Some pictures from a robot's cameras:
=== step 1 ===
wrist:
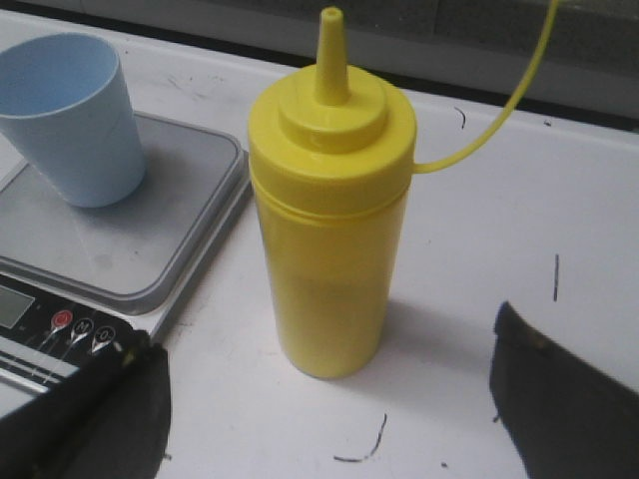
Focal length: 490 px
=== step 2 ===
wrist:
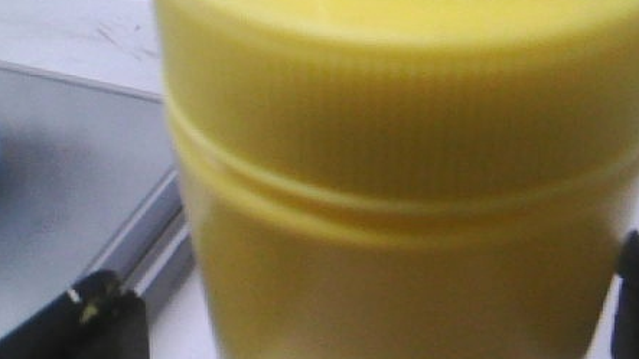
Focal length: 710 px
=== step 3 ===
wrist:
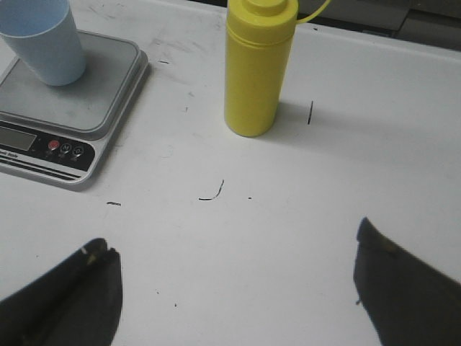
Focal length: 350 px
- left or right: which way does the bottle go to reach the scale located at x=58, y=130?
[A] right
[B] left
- B
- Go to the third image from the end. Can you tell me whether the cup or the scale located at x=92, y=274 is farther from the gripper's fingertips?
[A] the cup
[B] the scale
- A
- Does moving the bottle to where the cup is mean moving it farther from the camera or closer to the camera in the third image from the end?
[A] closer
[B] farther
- B
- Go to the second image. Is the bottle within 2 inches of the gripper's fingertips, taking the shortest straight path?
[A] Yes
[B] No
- B
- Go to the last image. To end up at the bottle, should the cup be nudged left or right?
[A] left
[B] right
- B
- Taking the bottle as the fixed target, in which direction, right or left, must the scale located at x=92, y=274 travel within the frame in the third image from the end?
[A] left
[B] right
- B
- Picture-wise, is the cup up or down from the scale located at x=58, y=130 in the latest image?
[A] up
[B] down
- A
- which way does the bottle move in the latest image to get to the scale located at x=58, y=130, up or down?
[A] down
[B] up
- A
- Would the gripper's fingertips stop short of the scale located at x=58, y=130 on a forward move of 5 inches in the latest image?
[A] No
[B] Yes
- B
